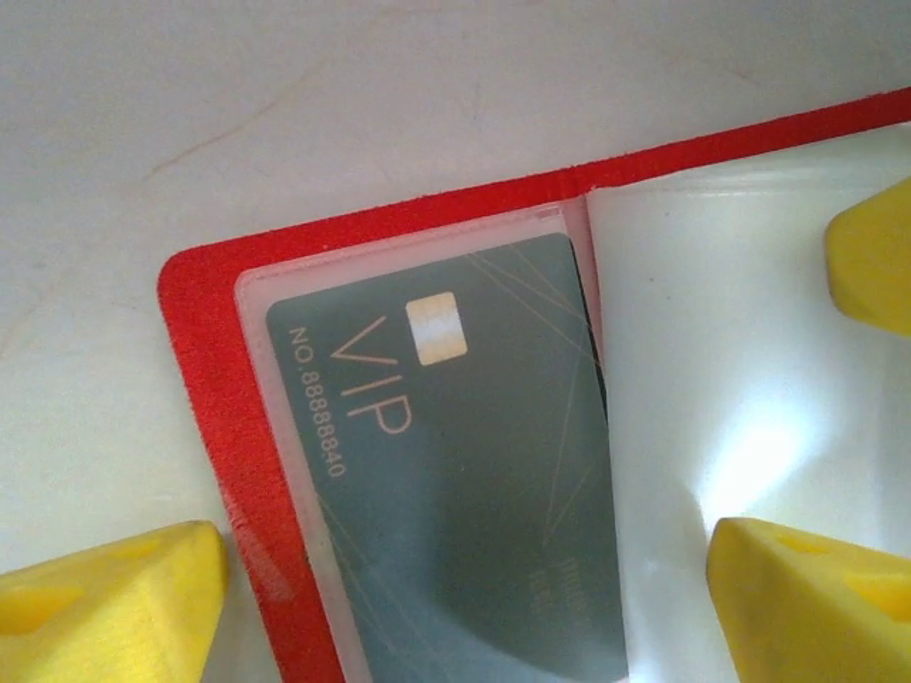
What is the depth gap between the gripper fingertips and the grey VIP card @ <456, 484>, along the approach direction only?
1.2 cm

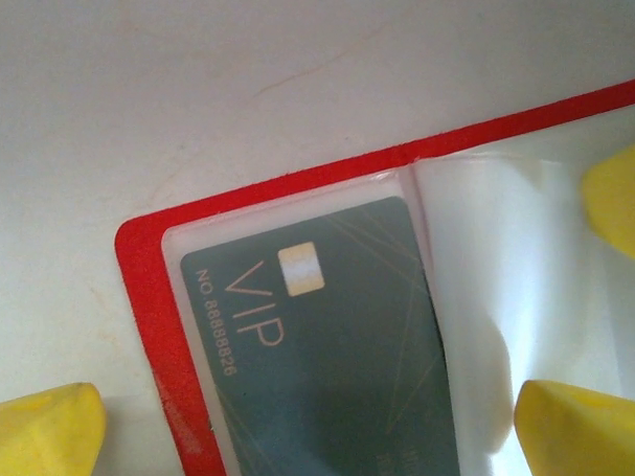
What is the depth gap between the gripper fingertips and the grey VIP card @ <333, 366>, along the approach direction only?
1.1 cm

